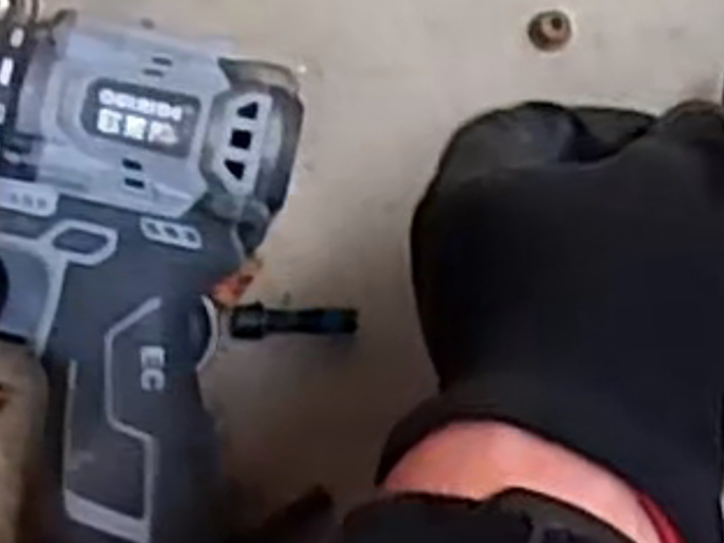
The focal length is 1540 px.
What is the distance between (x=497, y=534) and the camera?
0.265 metres

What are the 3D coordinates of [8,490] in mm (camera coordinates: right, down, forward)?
(-107, 67, 462)

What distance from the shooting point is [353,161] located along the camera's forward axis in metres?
0.489

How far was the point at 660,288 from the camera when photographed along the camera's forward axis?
1.072ft

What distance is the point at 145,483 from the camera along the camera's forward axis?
0.421m

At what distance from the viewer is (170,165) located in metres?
0.429

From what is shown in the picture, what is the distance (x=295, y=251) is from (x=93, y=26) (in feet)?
0.316

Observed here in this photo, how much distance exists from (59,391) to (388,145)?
13.3 centimetres

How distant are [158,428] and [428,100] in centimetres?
14.1

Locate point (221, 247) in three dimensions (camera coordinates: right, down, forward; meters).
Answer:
(-0.040, -0.007, 0.439)

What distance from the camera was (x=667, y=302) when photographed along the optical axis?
324 millimetres

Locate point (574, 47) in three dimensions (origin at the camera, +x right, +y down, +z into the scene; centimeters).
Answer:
(6.6, -7.1, 50.0)

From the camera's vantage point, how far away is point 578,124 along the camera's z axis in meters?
0.402

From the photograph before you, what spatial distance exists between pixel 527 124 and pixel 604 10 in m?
0.116

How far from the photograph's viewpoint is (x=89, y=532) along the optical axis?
0.414m

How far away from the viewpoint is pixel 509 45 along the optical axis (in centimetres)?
49.8

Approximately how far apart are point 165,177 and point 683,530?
19.0cm
